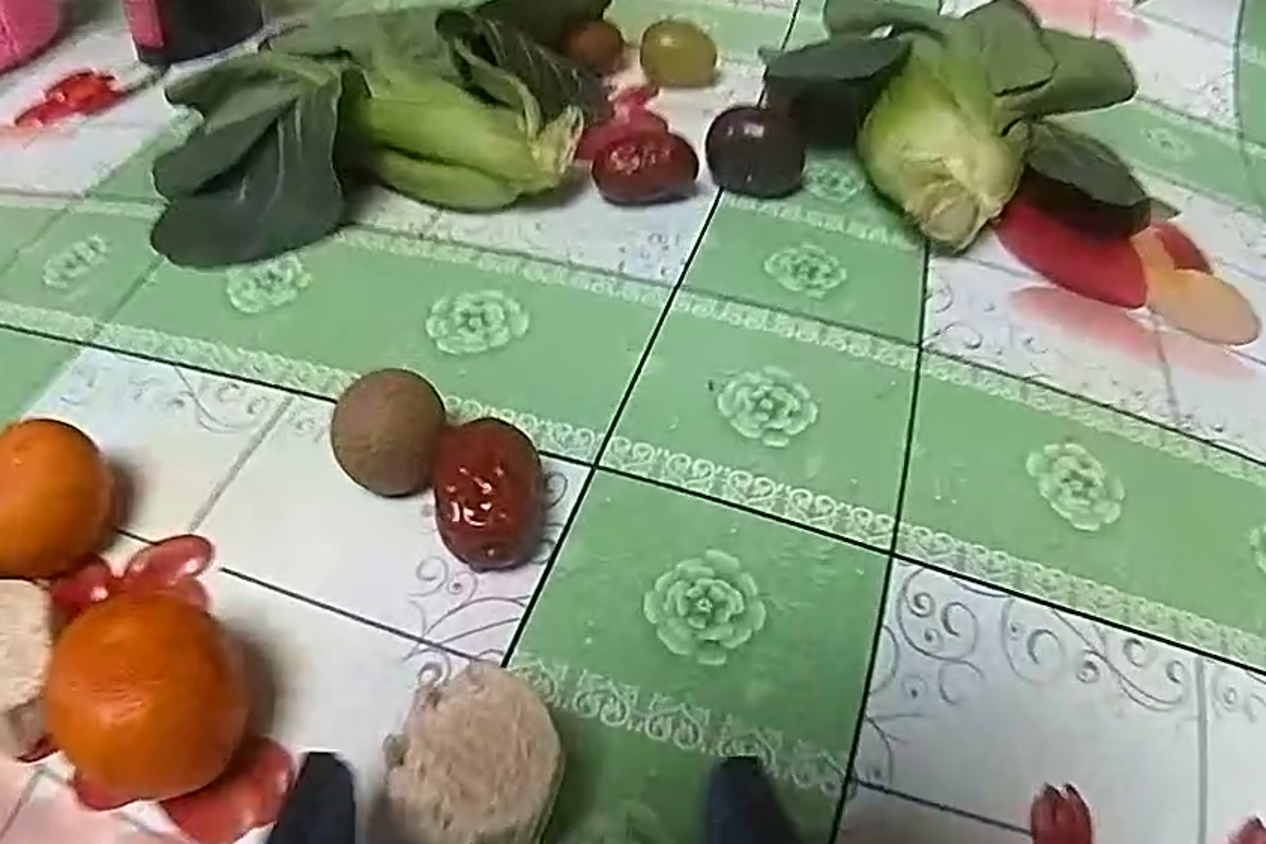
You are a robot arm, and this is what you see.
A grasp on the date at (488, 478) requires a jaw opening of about 1.8 cm.
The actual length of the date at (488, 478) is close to 2.7 cm.
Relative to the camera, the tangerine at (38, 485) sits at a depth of 15.5 cm.
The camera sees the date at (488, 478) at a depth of 15.6 cm.
